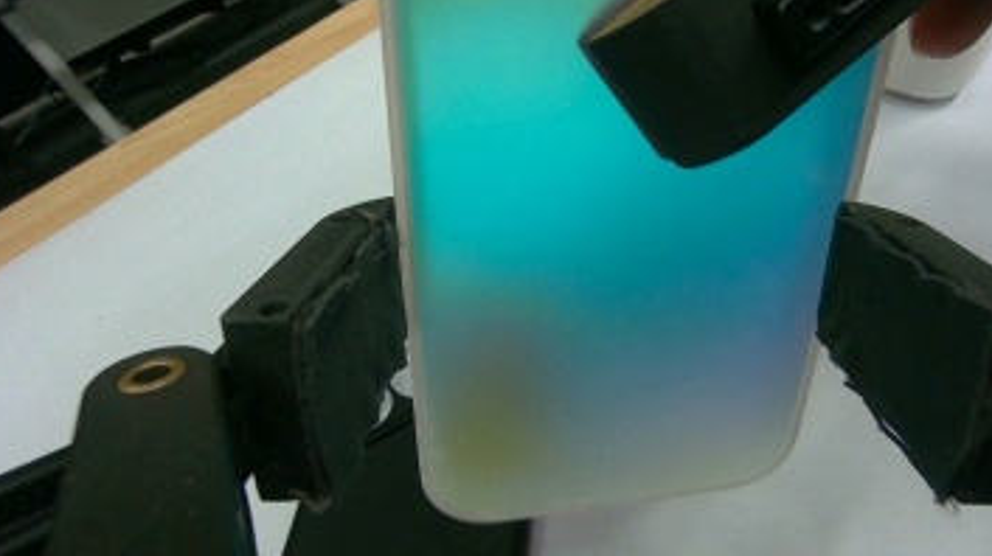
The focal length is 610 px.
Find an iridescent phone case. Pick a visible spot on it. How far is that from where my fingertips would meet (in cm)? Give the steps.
Where the fingertips would meet: at (611, 260), depth ≈ 11.4 cm
Iridescent phone case: at (611, 270), depth ≈ 10.5 cm
Ahead = object depth − fingertip depth = 10.5 − 11.4 = -0.9 cm
Right of the fingertips ≈ -0.1 cm
Down from the fingertips ≈ 0.1 cm
Straight-line distance = √(ahead² + right² + down²) = √((-0.9)² + (-0.1)² + 0.1²) = 0.9 cm
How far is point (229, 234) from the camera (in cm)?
30.8
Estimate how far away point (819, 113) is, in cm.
9.1
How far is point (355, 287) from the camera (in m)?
0.08
